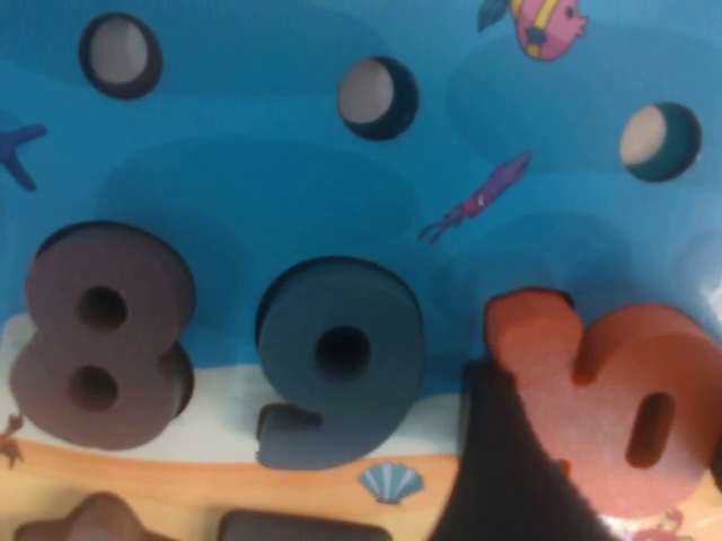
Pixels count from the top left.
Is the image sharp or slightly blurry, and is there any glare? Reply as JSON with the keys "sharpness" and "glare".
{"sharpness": "slightly blurry", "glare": true}
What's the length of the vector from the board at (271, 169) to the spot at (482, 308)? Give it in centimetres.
4.3 cm
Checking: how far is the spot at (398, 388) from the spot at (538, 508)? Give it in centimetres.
4.9 cm
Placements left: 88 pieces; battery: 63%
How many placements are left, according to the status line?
88 pieces
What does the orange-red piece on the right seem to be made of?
Painted wood, by the look of it
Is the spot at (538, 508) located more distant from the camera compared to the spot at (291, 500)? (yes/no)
no
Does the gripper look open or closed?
Closed around the orange-red piece, it seems
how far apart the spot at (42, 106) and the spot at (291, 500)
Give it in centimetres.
8.4 cm
